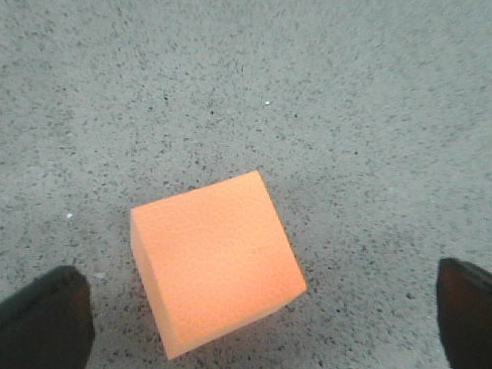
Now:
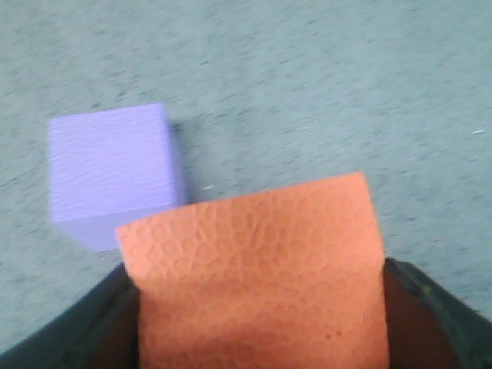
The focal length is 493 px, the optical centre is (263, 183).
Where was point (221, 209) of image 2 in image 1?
moved
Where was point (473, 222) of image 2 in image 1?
hidden
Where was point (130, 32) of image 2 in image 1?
out of view
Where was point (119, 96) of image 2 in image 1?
out of view
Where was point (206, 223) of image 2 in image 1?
moved
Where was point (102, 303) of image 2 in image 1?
on the gripper
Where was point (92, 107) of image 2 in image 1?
out of view
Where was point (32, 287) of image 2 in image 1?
out of view
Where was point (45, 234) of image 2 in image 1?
out of view
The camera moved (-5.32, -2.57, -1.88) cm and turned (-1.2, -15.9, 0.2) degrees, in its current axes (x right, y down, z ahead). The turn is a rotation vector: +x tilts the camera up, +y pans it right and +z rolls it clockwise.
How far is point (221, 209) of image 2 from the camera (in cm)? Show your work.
Match in image 1: it moved, so can't triangulate
Estimated depth ≈ 10.7 cm
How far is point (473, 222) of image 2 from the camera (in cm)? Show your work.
Match in image 1: hidden, so can't triangulate
Estimated depth ≈ 29.8 cm
